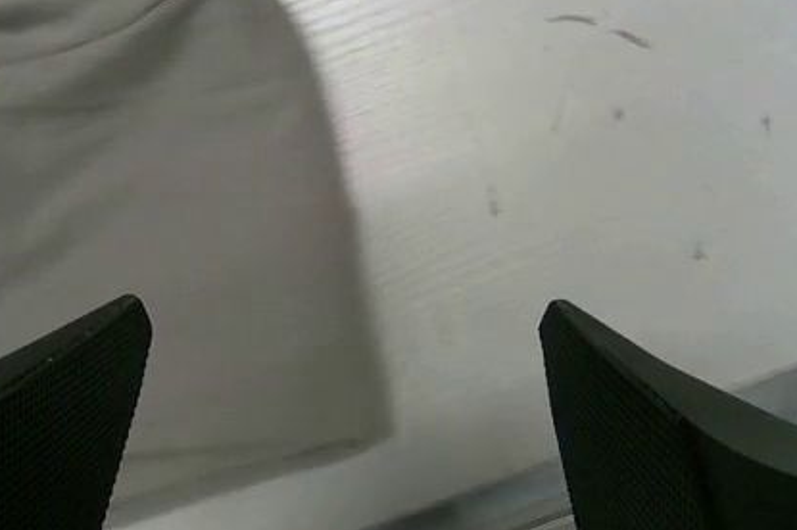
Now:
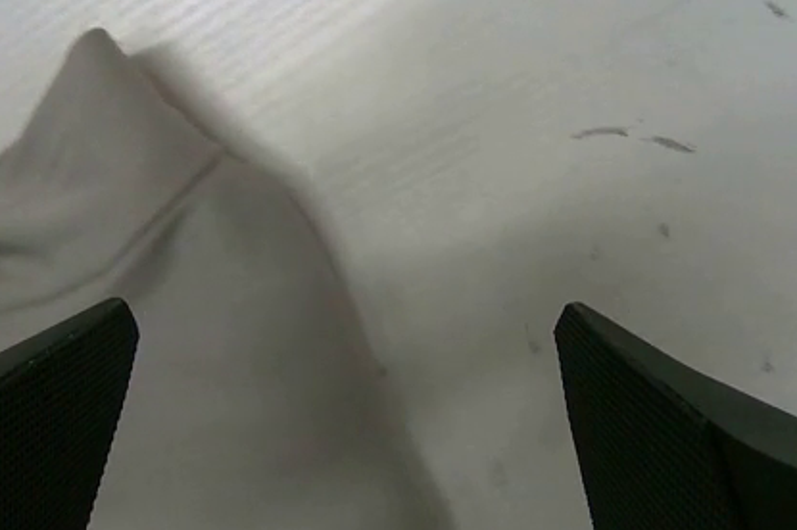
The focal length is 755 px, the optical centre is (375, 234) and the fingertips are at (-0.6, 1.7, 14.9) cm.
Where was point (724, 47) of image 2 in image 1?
out of view
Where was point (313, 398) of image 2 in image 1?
[288, 225]
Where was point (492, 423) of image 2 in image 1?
[448, 278]
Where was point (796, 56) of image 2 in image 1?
out of view
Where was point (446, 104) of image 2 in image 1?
out of view
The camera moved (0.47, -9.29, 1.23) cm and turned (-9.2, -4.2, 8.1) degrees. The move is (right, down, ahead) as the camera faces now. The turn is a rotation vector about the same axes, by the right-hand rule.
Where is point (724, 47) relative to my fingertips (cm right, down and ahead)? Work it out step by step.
Match in image 1: out of view, so can't triangulate
Depth ≈ 21.5 cm
Right of the camera ≈ 10.1 cm
Down from the camera ≈ -5.4 cm
Offset = (right, down, depth) − fingertips = (10.1, -5.4, 21.5) − (-0.6, 1.7, 14.9) = (10.7, -7.1, 6.6) cm
Between the fingers? no
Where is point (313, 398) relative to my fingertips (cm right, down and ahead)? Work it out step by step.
Match in image 1: (288, 225)
Lens distortion: small
Without the rotation = (288, 225) rotated by (9.2, 4.2, -8.1) degrees = (334, 112)
Shift in y = 112 − 398 = -286 px
Pixels from centre = 112 − 234 = -122 px
Depth = (focal length × move down − pixels from centre × move ahead) ÷ shift = (755 × (-9.29) − (-122) × 1.23) ÷ (-286) = (-7013.95 − (-150.06)) ÷ (-286) = -6863.89 ÷ (-286) = 24.0 cm
Right of the camera = (x − centre x) × depth ÷ focal length = (313 − 375) × 24.0 ÷ 755 = -2.0 cm
Down from the camera = (y − centre y) × depth ÷ focal length = (398 − 234) × 24.0 ÷ 755 = 5.2 cm
Offset = (right, down, depth) − fingertips = (-2.0, 5.2, 24.0) − (-0.6, 1.7, 14.9) = (-1.4, 3.5, 9.1) cm
Between the fingers? no
